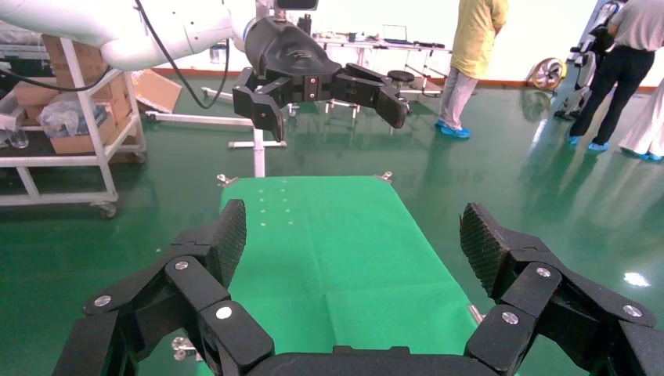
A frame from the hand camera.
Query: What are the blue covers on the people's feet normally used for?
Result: keeping the floor clean
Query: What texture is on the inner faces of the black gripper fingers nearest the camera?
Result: small raised bumps or ridges
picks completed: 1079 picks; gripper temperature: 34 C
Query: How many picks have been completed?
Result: 1079 picks
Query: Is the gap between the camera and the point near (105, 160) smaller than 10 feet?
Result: yes
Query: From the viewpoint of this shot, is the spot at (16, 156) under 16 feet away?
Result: yes
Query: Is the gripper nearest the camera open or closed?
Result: open
